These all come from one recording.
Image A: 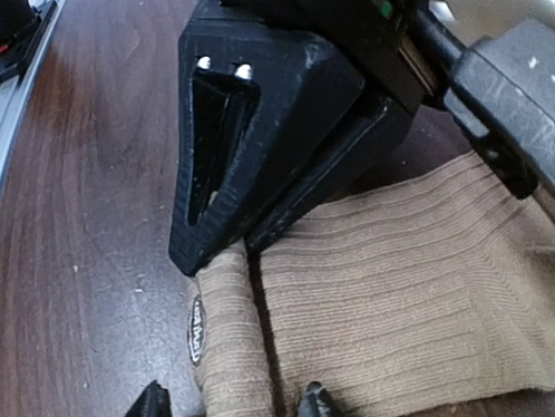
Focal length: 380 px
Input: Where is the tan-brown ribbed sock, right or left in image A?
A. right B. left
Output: A
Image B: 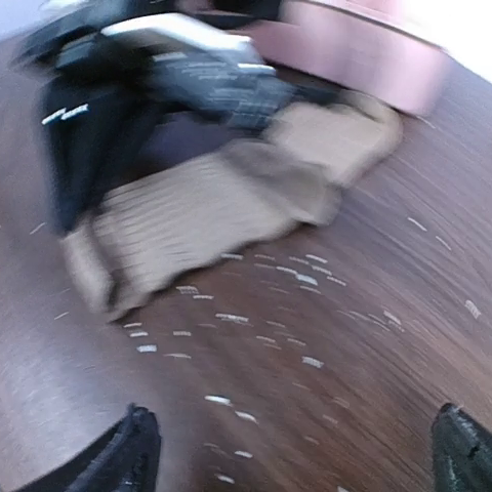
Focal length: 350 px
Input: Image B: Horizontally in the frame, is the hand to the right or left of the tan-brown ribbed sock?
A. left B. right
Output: B
